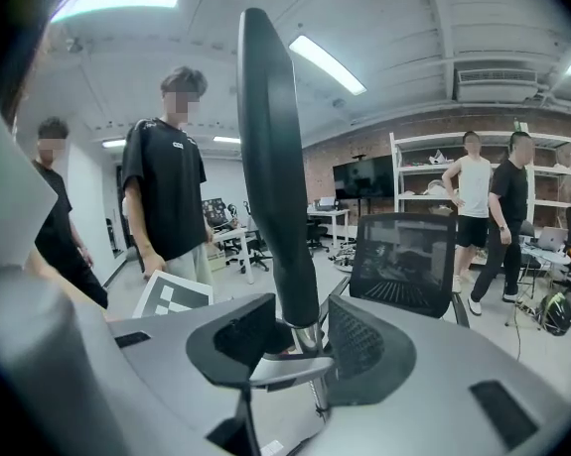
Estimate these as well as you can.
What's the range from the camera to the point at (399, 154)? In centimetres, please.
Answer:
About 211.8 cm
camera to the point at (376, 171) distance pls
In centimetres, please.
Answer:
About 235.5 cm
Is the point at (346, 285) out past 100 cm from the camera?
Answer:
No
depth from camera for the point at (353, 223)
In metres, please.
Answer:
About 3.328 m
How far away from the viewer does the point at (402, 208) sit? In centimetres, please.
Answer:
About 230.5 cm
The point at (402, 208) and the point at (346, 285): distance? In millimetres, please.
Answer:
About 2533 mm
